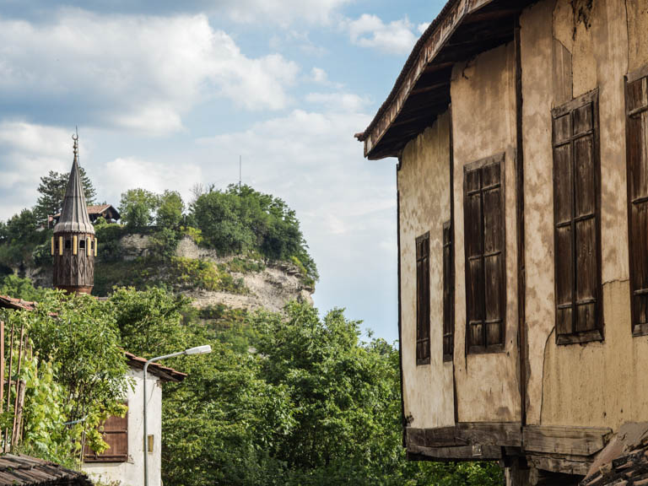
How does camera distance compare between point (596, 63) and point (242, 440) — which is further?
point (242, 440)

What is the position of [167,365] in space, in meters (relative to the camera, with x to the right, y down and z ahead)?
(-5.97, 4.68, 37.56)

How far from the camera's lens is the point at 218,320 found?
78822 mm

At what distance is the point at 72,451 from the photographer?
18.4 metres

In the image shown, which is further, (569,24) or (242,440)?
(242,440)

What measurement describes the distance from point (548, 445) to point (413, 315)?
471 centimetres

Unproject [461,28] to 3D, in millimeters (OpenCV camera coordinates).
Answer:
(1242, -1945, 8938)

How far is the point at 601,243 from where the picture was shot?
7.20 meters

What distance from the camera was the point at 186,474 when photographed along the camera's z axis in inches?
1377

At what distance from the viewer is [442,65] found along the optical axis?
10.0 meters

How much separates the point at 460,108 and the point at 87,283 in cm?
5860

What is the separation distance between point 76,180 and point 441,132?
5585 cm

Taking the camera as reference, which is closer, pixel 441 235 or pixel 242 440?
pixel 441 235

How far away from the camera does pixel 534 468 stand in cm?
839

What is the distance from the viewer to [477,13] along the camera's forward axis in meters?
8.51

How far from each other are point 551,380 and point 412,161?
5401 mm

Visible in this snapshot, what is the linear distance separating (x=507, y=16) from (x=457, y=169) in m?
1.67

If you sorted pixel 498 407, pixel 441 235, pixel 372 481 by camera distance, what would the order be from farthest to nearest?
pixel 372 481
pixel 441 235
pixel 498 407

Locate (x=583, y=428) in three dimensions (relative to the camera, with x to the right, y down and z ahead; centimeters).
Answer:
(195, 139, 743)

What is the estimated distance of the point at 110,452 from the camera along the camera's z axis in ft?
86.0

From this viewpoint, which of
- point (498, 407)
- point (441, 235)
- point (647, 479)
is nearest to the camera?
point (647, 479)

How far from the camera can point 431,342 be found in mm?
11313

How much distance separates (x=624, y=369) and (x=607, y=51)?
2.34m
